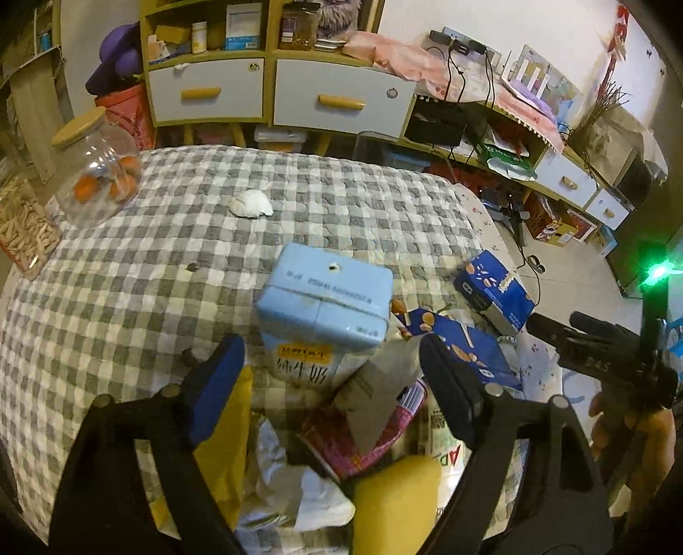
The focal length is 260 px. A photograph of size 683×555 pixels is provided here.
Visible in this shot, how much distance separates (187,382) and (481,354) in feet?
0.626

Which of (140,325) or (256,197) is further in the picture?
(256,197)

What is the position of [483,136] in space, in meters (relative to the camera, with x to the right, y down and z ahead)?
(0.532, -0.459, 0.719)

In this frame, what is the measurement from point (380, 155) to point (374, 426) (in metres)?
0.831

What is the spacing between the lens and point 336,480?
4.32 inches

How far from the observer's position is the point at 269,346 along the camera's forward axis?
125 millimetres

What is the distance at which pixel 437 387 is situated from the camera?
8.5 centimetres

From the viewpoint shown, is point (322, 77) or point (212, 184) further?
point (322, 77)

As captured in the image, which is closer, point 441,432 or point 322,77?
point 441,432

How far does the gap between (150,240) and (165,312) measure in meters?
0.091

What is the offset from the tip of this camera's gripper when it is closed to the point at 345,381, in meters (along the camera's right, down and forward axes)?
(0.010, 0.040, 0.031)

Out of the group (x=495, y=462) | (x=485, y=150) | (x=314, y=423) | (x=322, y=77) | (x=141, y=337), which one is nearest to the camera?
(x=495, y=462)

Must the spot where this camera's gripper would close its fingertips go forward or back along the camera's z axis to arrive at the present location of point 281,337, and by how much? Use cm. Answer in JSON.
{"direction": "back", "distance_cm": 1.8}

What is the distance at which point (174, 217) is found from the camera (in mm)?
250

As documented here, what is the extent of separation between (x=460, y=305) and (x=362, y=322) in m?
0.196

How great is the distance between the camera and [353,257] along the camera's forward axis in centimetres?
26.3

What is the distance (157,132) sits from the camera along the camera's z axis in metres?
0.682

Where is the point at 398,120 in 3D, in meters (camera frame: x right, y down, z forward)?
(0.186, -0.407, 0.624)

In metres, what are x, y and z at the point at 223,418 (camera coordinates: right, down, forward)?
(-0.063, 0.088, 0.127)

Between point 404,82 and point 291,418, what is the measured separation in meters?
0.723

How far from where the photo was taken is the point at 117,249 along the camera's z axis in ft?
0.706

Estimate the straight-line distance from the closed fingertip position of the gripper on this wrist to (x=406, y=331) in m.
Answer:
0.070

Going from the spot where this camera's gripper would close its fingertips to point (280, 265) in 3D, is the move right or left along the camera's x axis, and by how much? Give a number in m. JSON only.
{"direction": "left", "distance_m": 0.020}

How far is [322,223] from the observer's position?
28.2 centimetres

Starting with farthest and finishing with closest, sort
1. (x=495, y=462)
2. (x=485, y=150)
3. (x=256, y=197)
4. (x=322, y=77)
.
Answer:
(x=485, y=150)
(x=322, y=77)
(x=256, y=197)
(x=495, y=462)

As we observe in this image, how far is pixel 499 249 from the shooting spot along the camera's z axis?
0.317m

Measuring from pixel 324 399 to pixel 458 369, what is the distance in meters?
0.129
